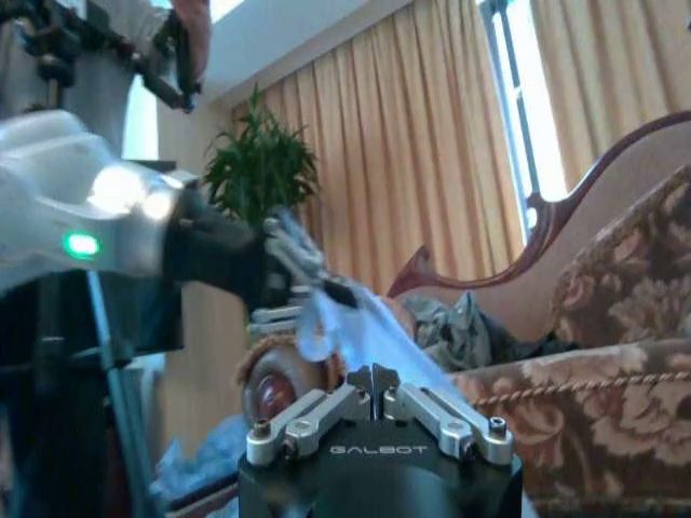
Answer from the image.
Input: I'd like the distance from the camera to the spot at pixel (458, 199). Report lengths in meters.
Output: 2.5
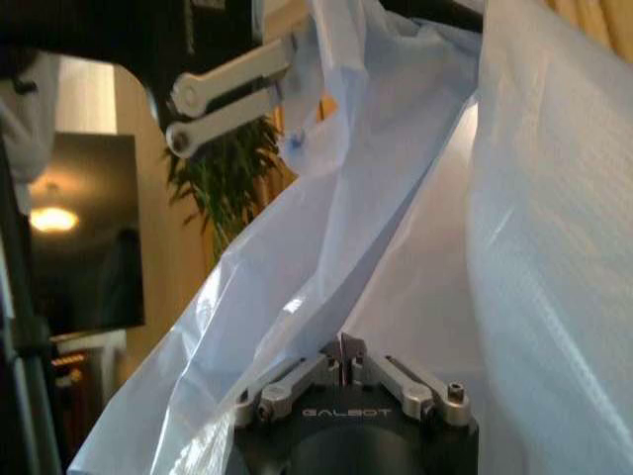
Input: I'd like the distance from the camera to the spot at pixel (52, 441). Report lengths in meters.
Output: 0.4
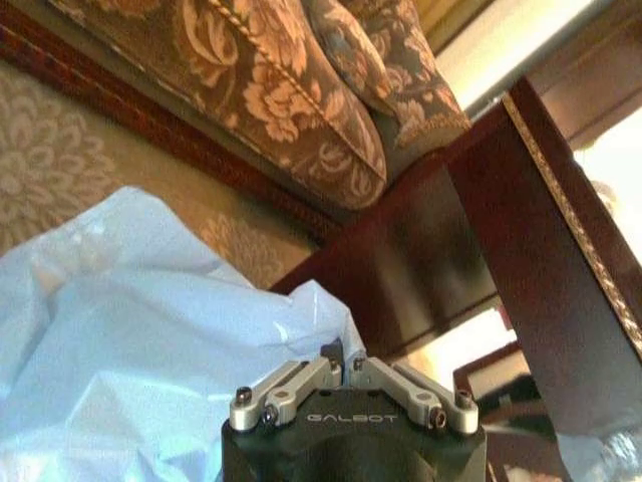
Input: I'd like the distance from the camera to the spot at pixel (442, 39). Report lengths in meters.
Output: 2.9
